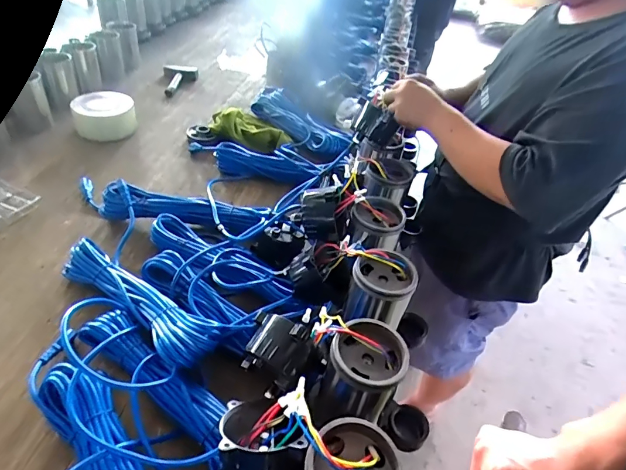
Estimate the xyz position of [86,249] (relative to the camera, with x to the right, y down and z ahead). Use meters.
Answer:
(-0.397, 0.026, 0.720)

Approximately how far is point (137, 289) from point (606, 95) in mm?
772

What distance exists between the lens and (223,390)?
0.619 metres

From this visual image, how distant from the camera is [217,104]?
1370mm

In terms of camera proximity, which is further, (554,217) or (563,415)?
(563,415)

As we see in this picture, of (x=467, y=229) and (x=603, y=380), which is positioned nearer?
(x=467, y=229)

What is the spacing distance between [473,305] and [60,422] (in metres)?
0.800

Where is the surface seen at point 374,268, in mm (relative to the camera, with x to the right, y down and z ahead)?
(91, 49, 609)

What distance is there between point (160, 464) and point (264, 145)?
85.8cm

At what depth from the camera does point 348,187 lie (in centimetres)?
69.4

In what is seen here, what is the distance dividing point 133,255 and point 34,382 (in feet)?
0.923

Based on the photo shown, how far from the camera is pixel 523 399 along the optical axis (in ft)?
5.516

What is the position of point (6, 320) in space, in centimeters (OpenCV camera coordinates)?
(-48.0, 13.3, 64.2)

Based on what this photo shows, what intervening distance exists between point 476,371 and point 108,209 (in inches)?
59.49

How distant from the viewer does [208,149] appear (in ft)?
3.454

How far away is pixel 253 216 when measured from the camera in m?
0.835

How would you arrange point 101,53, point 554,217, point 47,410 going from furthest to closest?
point 101,53
point 554,217
point 47,410

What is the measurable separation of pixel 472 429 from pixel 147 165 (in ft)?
4.544

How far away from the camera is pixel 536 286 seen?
89.8 cm

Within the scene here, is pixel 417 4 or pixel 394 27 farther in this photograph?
pixel 417 4

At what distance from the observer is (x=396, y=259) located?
1.947ft

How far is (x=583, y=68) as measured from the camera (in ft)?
2.038

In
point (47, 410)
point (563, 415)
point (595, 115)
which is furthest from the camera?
point (563, 415)
